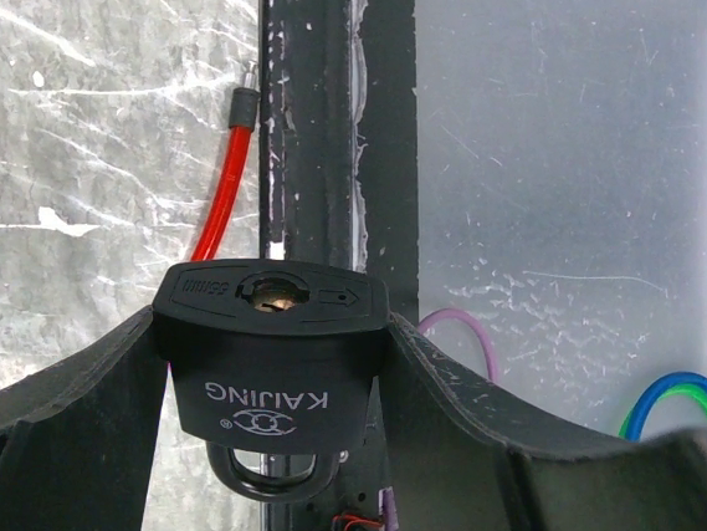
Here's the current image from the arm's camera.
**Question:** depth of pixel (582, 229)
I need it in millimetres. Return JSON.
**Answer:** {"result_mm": 498}

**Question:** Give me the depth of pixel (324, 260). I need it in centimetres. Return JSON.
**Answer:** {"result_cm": 37.8}

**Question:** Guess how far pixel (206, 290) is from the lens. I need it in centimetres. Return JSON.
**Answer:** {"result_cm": 12.9}

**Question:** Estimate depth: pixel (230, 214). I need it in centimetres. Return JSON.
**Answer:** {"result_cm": 33.5}

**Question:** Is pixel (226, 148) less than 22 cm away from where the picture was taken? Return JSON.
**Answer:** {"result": false}

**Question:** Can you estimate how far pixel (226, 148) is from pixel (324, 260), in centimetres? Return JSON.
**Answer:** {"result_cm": 10.2}

